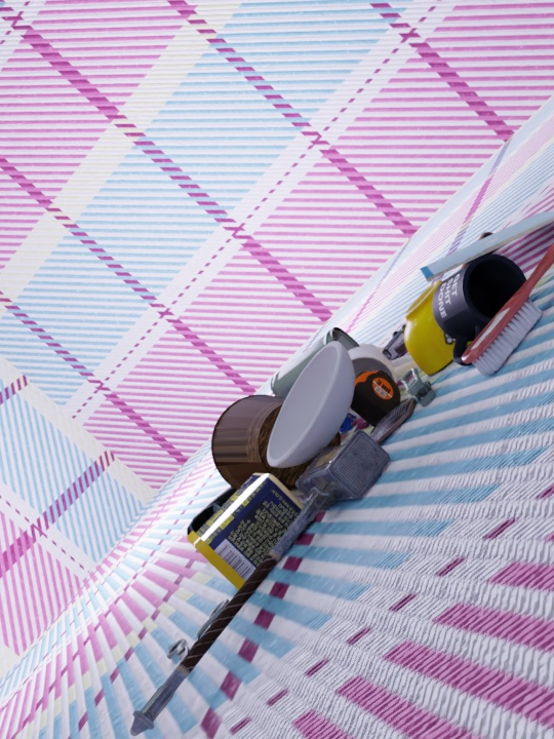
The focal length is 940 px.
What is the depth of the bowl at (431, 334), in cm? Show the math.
Edges: (430, 283), (432, 375)
Actual size across the line of sight ≈ 10.3 cm
Size in pixels = sqrt((432 - 430)^2 + (375 - 283)^2) = 92 px
Depth = focal length * actual size / size in pixels = 940 * 10.3 / 92 = 105.2 cm
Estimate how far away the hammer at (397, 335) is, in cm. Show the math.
Edges: (493, 232), (386, 355)
Actual size across the line of sight ≈ 21.9 cm
Size in pixels = sqrt((493 - 386)^2 + (355 - 232)^2) = 163 px
Depth = focal length * actual size / size in pixels = 940 * 21.9 / 163 = 126.3 cm
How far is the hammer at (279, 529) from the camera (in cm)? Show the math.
Edges: (387, 451), (131, 733)
Actual size across the line of sight ≈ 34.4 cm
Size in pixels = sqrt((387 - 131)^2 + (733 - 451)^2) = 381 px
Depth = focal length * actual size / size in pixels = 940 * 34.4 / 381 = 84.9 cm
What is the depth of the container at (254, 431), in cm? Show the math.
Edges: (214, 462), (309, 462)
Actual size across the line of sight ≈ 11.7 cm
Size in pixels = 309 - 214 = 95 px
Depth = focal length * actual size / size in pixels = 940 * 11.7 / 95 = 115.8 cm
